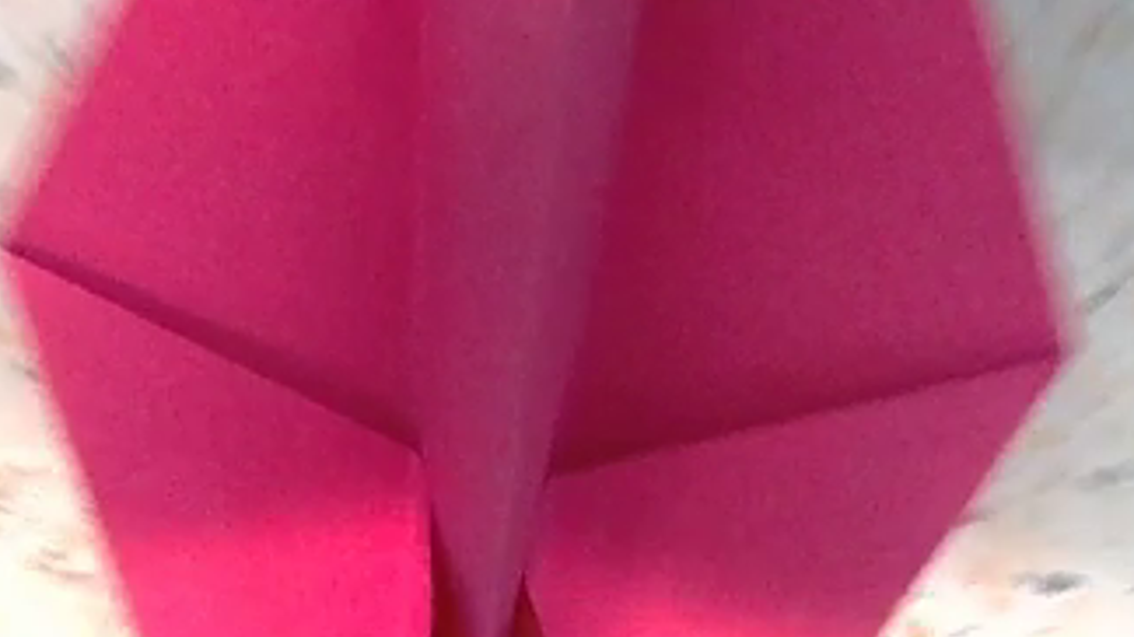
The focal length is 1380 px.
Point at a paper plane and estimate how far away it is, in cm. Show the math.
Location: (526, 260)
Opposite edges: (73, 446), (1026, 201)
Size in pixels = sqrt((1026 - 73)**2 + (446 - 201)**2) = 984 px
Real size ~ 9.7 cm
Distance from the camera = focal length * real size / size in pixels = 1380 * 9.7 / 984 = 13.6 cm
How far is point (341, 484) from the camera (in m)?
0.138
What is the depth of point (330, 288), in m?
0.138
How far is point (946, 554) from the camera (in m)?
0.155
